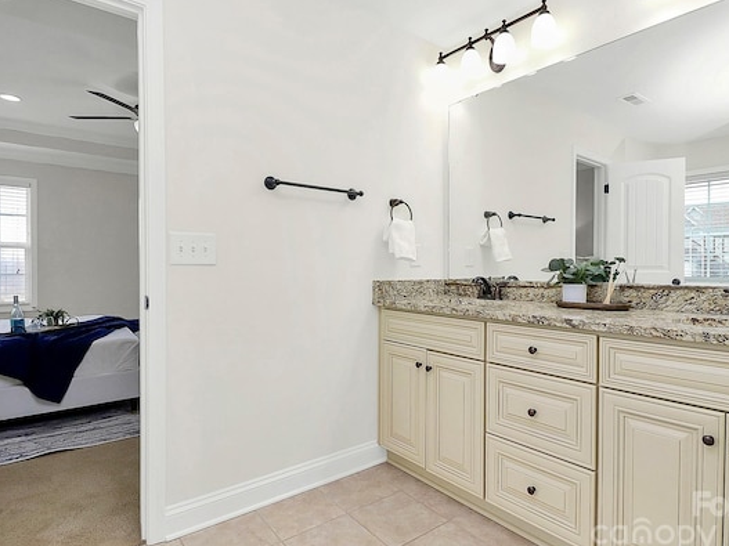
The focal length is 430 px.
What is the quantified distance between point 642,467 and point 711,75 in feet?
4.79

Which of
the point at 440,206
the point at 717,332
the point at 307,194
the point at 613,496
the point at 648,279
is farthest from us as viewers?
the point at 440,206

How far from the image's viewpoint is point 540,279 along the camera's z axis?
7.05 feet

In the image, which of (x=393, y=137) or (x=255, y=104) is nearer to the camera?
(x=255, y=104)

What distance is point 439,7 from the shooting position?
85.0 inches

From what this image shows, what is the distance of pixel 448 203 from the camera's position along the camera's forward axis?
8.39 ft

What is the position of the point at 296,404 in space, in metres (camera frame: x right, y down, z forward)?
(-0.31, 0.61, 2.04)

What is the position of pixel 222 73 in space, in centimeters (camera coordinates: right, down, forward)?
(-58, -82, 182)

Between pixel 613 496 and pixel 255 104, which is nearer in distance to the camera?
pixel 613 496

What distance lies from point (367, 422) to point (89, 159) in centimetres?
470

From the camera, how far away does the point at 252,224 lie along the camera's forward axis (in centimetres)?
190

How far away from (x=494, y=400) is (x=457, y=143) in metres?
1.53

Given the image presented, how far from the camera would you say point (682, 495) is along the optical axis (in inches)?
45.2

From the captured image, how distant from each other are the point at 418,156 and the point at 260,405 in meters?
1.55

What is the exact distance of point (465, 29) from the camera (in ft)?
7.67

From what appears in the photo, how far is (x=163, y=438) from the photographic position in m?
1.71

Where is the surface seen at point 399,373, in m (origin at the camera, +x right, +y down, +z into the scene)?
(0.18, 0.51, 2.18)

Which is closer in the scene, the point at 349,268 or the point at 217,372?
the point at 217,372

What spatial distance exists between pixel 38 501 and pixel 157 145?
1.69 metres

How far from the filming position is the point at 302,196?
6.67ft

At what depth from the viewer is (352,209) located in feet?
7.18

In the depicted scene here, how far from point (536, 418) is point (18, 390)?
123 inches

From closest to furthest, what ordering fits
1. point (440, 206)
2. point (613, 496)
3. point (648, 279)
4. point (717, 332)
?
point (717, 332)
point (613, 496)
point (648, 279)
point (440, 206)
